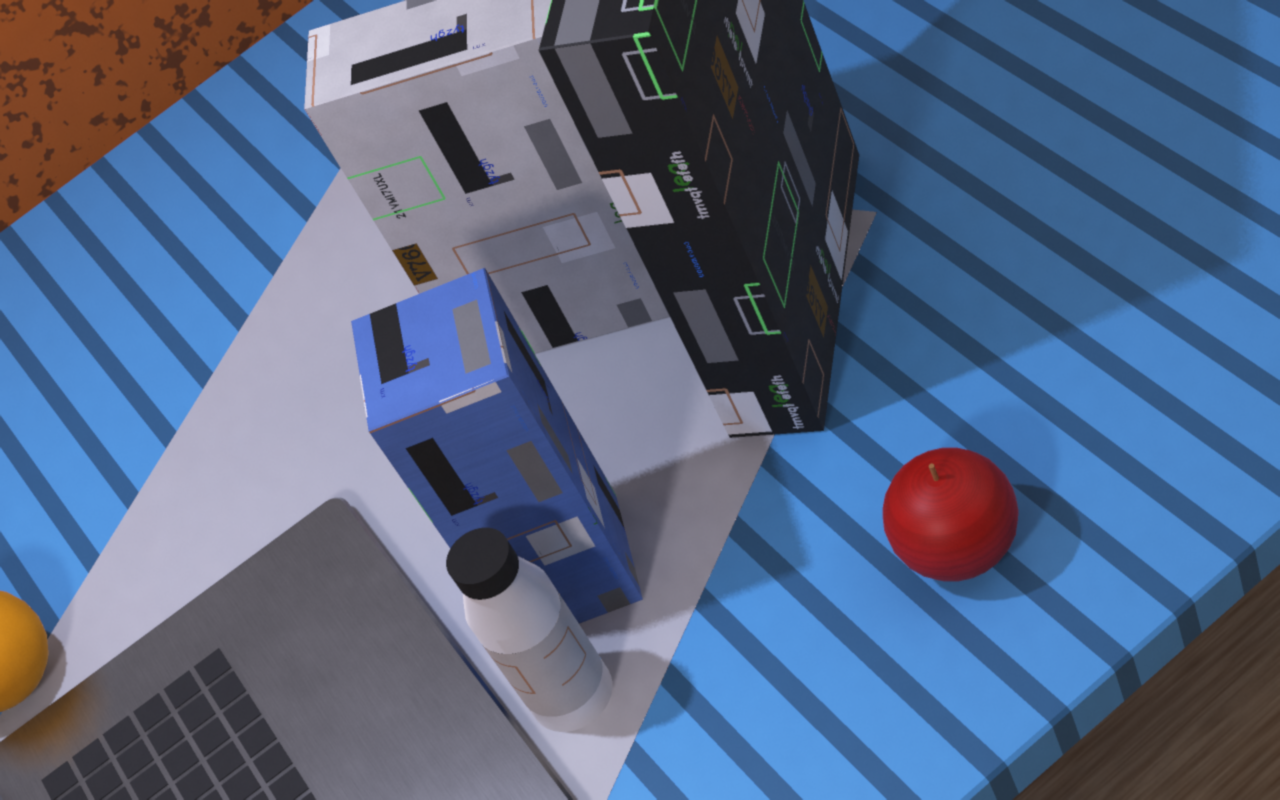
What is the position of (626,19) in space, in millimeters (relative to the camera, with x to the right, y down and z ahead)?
(-6, -159, 915)

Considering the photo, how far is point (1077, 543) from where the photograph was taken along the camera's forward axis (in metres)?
1.020

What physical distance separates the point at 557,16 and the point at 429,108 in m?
0.154

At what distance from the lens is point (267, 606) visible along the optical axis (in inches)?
45.03

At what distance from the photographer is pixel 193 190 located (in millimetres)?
1398

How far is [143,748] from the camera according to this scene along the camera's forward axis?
1.111 meters

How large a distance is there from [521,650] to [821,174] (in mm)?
312

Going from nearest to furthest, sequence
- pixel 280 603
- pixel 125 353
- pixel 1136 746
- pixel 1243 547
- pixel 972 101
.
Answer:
pixel 1243 547 → pixel 280 603 → pixel 972 101 → pixel 125 353 → pixel 1136 746

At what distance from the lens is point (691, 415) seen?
45.08 inches

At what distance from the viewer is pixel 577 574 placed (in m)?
1.056

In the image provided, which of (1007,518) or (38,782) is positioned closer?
(1007,518)

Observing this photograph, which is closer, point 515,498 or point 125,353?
point 515,498

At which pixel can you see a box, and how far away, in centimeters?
[492, 439], 97.5 centimeters

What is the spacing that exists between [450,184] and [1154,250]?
359mm

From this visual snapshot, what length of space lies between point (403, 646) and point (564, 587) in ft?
0.313

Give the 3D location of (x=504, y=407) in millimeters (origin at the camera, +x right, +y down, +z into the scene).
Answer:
(-59, 3, 962)

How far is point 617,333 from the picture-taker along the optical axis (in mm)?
1199

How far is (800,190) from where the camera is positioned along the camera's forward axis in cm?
110.2
